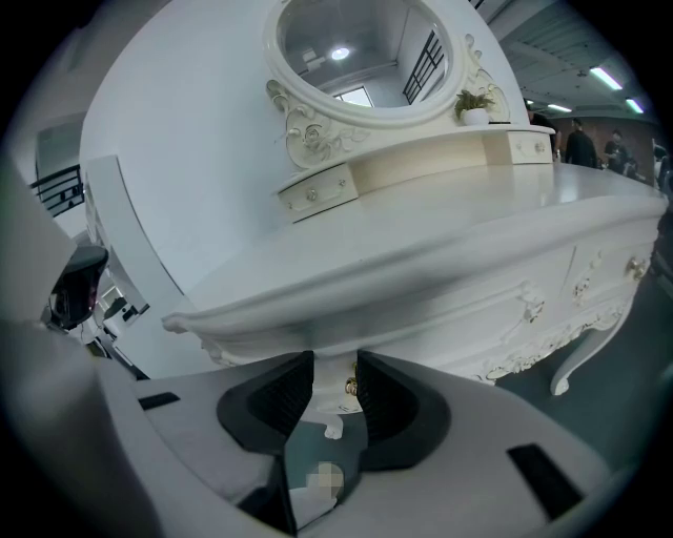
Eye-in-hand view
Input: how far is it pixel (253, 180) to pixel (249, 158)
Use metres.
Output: approximately 0.075 m
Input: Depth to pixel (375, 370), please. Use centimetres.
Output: approximately 7.8 cm
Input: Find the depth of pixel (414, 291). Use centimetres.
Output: approximately 6.9 cm
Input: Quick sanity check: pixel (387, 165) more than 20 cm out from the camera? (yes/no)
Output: yes
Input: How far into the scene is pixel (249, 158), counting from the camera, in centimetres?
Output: approximately 41.3 cm
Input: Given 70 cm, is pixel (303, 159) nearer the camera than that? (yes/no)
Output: yes
